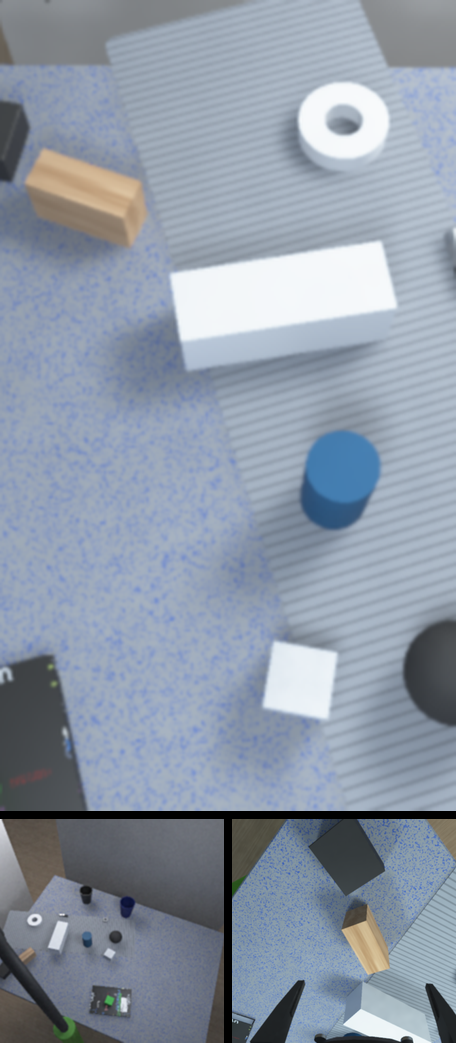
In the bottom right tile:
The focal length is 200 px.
Out of the block at (366, 939) and the box at (348, 855), the one further from the camera is the block.
The estimated distance from point (301, 1027) to the block at (366, 939) is 12.6 inches.
Of point (353, 981) and point (440, 919), the one sitting further away is point (353, 981).
Between point (392, 918) and the box at (348, 855), the distance is 4.5 inches.
The distance between the camera and point (383, 934) comes out to 11.7 inches.
In this image, the depth of point (342, 1017) is roughly 16.5 inches.
The depth at point (261, 989) is 15.7 inches.
In the real scene, point (342, 1017) and point (353, 981) are separated by 4.4 inches, point to point.
